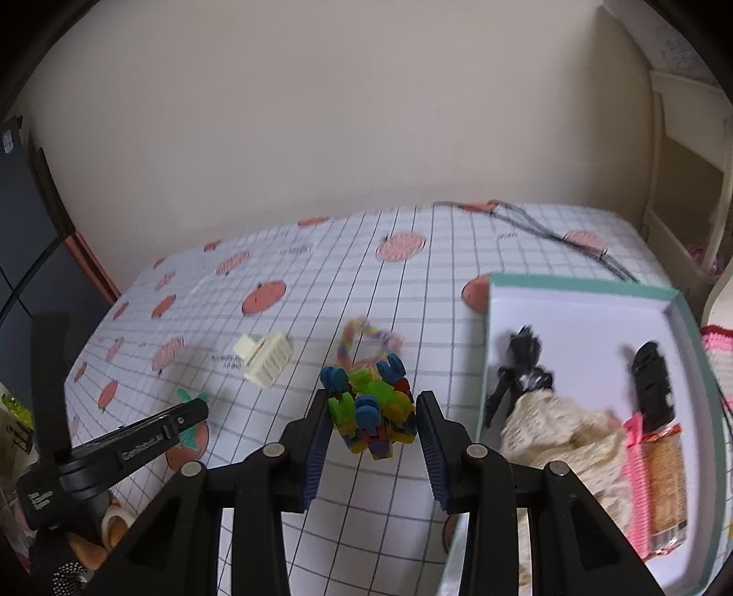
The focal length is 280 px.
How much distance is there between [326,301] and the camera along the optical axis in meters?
0.326

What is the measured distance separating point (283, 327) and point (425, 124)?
0.377 meters

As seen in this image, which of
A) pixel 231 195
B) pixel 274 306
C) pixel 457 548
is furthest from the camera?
pixel 231 195

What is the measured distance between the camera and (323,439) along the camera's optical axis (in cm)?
9.7

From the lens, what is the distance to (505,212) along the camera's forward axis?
36.9 centimetres

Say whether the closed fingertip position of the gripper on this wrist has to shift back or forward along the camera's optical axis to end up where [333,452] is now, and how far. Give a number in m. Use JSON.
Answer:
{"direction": "forward", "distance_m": 0.070}

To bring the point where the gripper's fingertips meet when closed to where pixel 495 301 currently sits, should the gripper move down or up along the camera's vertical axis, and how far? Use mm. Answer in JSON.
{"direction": "up", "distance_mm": 57}

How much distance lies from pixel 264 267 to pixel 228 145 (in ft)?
1.022

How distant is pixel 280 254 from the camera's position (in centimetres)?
44.3

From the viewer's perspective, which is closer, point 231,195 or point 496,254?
point 496,254

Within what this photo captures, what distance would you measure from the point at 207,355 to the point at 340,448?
225mm

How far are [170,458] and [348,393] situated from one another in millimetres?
260

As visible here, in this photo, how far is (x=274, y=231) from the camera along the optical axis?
20.23 inches

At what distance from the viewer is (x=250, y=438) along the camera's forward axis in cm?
22.2

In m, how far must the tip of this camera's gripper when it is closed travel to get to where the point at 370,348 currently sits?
0.133

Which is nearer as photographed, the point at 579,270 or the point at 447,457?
the point at 447,457

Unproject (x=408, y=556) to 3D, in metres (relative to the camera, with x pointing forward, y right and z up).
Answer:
(0.134, 0.024, -0.149)

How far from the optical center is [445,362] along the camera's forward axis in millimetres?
231

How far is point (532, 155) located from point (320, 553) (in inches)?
22.23

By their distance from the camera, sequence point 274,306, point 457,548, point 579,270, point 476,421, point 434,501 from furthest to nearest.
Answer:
1. point 274,306
2. point 579,270
3. point 476,421
4. point 434,501
5. point 457,548

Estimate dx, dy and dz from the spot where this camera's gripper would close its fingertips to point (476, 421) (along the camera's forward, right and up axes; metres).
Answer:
(0.059, 0.076, -0.035)

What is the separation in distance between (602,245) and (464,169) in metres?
0.254

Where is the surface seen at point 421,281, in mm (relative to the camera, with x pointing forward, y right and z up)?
(308, 55, 46)

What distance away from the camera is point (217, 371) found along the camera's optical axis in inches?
11.51

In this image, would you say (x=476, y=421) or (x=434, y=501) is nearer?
(x=434, y=501)

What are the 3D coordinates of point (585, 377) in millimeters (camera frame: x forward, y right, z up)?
(177, 173, -44)

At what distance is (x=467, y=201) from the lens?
1.462 ft
